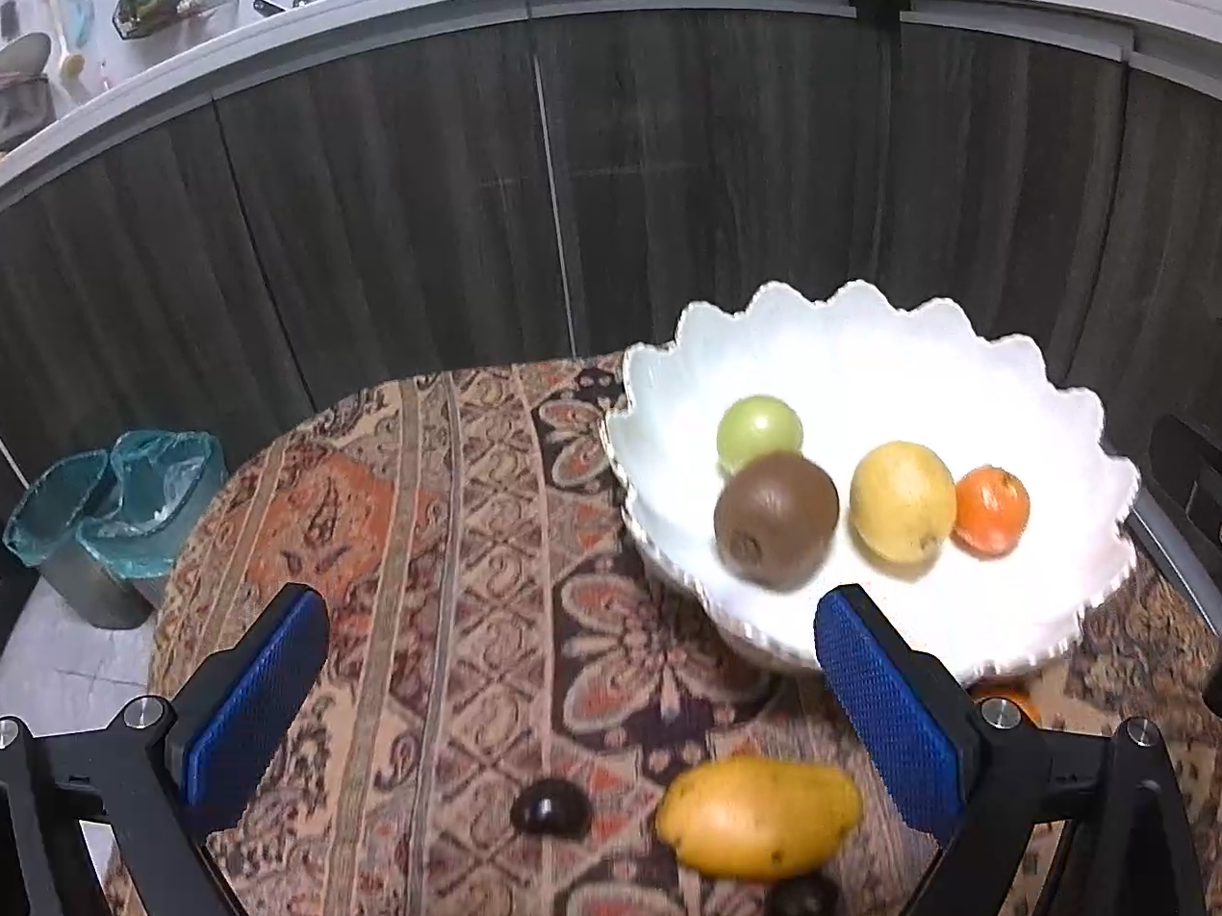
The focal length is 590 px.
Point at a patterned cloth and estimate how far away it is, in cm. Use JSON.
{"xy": [506, 646], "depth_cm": 25.9}
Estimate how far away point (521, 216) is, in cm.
68.7
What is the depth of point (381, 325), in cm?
76.2
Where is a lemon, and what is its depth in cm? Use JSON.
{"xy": [902, 485], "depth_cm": 23.5}
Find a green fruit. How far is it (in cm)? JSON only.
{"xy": [757, 423], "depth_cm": 29.0}
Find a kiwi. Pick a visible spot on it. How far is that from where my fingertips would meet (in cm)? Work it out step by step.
Where the fingertips would meet: pixel (570, 573), depth ≈ 13.1 cm
Kiwi: pixel (778, 511), depth ≈ 24.3 cm
Forward = object depth - fingertip depth = 24.3 - 13.1 = 11.2 cm
Right of the fingertips ≈ 8.9 cm
Down from the fingertips ≈ 0.5 cm
Distance = √(forward² + right² + down²) = √(11.2² + 8.9² + 0.5²) = 14.3 cm
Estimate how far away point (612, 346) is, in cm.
80.1
